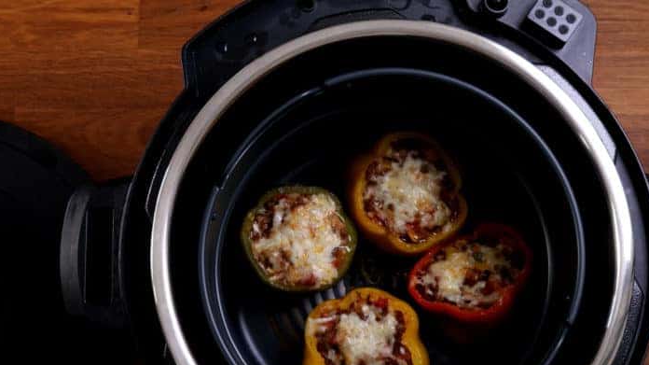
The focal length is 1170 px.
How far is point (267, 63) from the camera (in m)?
0.607
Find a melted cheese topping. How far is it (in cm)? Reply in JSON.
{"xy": [301, 241], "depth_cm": 66.4}
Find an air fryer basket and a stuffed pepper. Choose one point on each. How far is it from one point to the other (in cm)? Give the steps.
Air fryer basket: pixel (495, 190), depth ≈ 68.3 cm
Stuffed pepper: pixel (365, 355), depth ≈ 65.3 cm
Difference across the image ≈ 12.1 cm
Depth difference = 68.3 − 65.3 = 3.0 cm
Straight-line distance = √(difference across the image² + depth difference²) = √(12.1² + 3.0²) = 12.5 cm
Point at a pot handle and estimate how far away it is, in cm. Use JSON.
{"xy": [93, 253], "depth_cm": 64.7}
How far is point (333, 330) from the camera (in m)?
0.658
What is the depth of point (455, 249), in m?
0.671
